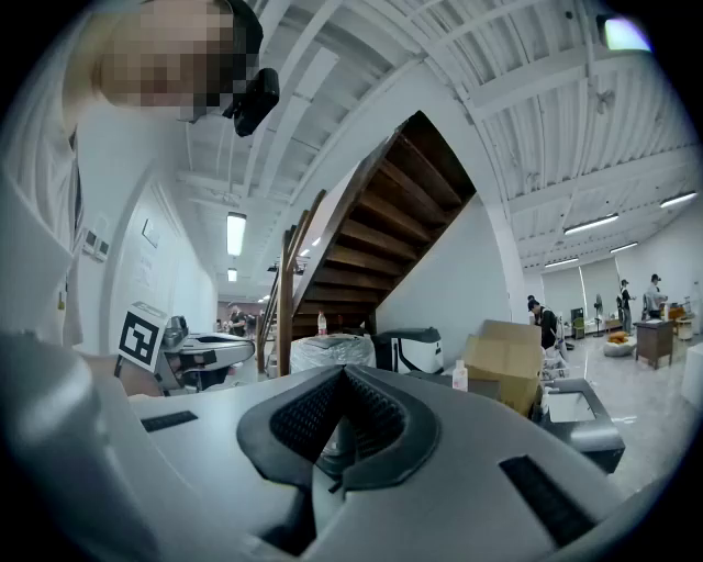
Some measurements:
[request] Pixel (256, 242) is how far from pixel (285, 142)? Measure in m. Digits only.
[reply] 2.10
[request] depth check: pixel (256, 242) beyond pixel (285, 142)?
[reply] yes
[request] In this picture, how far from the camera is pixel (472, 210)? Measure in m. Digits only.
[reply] 1.52
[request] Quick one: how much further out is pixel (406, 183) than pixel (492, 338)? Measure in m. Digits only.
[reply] 0.23
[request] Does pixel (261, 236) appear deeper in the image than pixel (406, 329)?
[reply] yes
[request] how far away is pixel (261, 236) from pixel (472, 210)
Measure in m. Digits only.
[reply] 2.93
